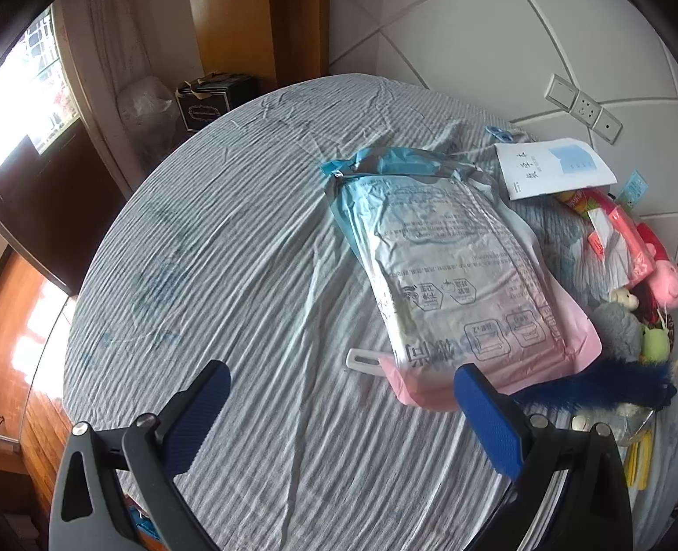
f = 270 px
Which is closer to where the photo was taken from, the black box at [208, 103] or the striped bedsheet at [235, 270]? the striped bedsheet
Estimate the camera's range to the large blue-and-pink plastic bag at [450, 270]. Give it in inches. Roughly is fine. 9 inches
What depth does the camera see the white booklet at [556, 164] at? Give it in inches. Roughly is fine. 12 inches
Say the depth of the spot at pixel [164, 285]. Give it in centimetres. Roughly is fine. 25 centimetres
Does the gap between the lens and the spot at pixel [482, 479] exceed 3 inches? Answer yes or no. yes
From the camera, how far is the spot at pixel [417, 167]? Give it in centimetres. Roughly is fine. 32 centimetres
